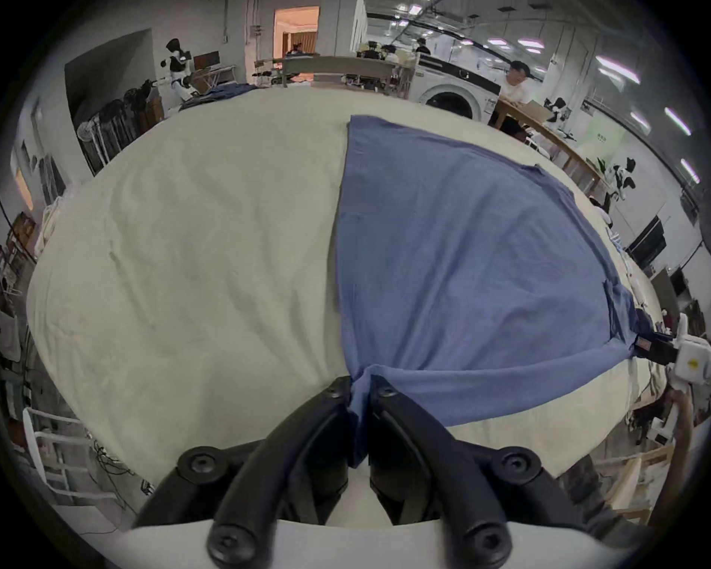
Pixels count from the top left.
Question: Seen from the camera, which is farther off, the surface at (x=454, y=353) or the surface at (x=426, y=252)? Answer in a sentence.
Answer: In this photo, of the surface at (x=454, y=353) and the surface at (x=426, y=252), the more distant one is the surface at (x=426, y=252).

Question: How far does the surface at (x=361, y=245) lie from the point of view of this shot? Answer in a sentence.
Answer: Judging by eye, the surface at (x=361, y=245) is 17.3 cm from the camera.

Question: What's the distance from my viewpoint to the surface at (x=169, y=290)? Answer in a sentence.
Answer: The range from the camera to the surface at (x=169, y=290) is 12.8 cm.

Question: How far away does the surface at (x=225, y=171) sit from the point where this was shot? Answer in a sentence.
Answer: From the viewpoint of this photo, the surface at (x=225, y=171) is 20.9 cm away.

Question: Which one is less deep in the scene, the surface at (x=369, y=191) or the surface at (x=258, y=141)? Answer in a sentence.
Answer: Comparing the surface at (x=369, y=191) and the surface at (x=258, y=141), the smaller distance from the camera belongs to the surface at (x=369, y=191).

